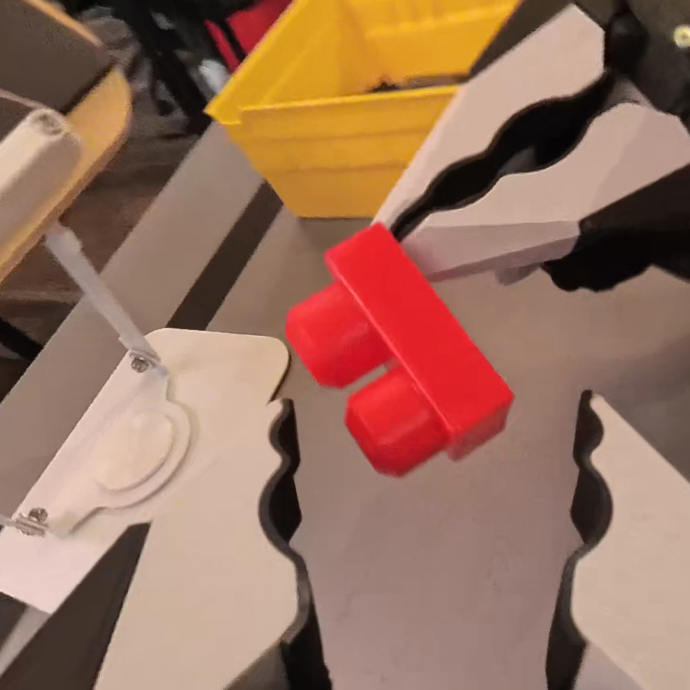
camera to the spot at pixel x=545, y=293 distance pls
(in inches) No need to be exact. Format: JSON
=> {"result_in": 13}
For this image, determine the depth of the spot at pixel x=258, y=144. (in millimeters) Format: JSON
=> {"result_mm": 451}
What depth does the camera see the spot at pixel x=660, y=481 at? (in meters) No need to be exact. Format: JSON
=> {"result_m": 0.09}
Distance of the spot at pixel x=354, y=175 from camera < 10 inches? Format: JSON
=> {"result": false}
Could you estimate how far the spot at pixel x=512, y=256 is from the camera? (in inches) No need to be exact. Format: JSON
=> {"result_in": 6}
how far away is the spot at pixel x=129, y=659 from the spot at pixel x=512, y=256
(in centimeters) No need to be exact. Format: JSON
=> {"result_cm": 14}
